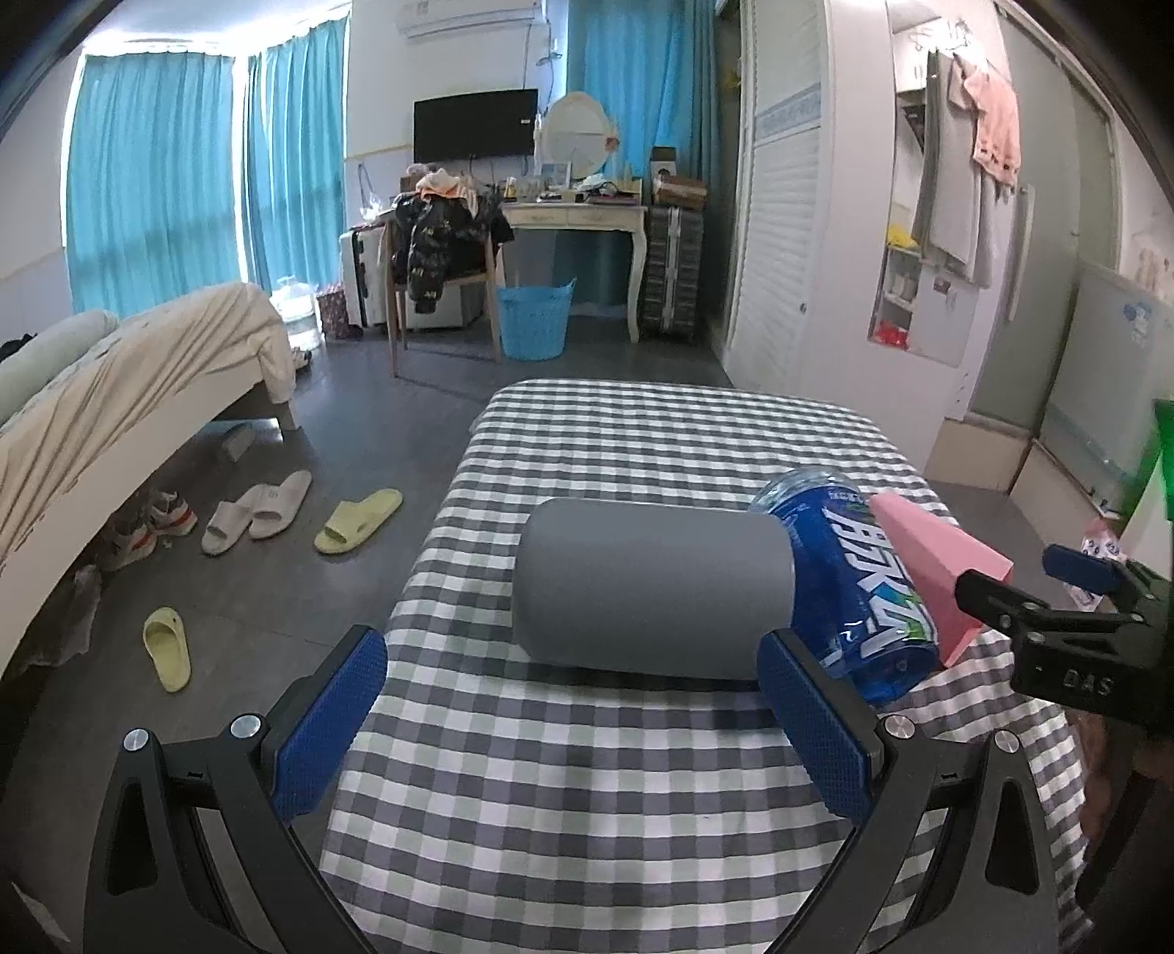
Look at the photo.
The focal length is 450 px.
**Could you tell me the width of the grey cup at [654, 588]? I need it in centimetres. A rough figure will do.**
7 centimetres

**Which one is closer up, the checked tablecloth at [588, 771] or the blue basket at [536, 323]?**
The checked tablecloth

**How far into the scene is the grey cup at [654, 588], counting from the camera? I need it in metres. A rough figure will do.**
0.15 metres

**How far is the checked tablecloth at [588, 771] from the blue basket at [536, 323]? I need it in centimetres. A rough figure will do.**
187 centimetres

